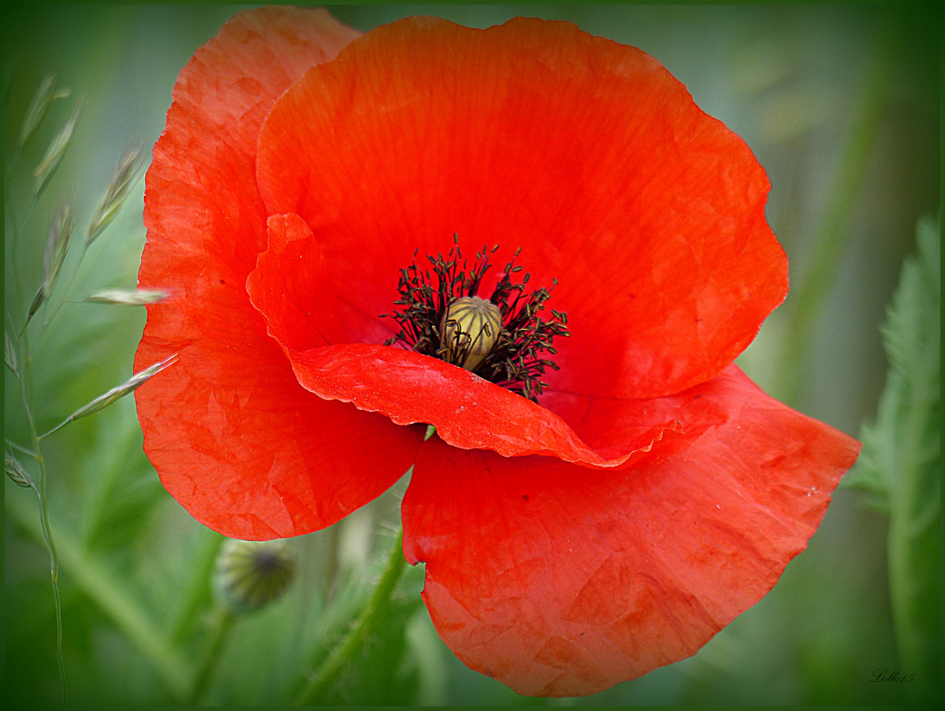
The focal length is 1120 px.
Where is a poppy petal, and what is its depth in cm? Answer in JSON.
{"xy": [537, 191], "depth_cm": 10.7}
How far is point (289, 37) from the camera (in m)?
0.103
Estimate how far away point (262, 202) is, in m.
0.097
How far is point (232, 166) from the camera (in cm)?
9.6
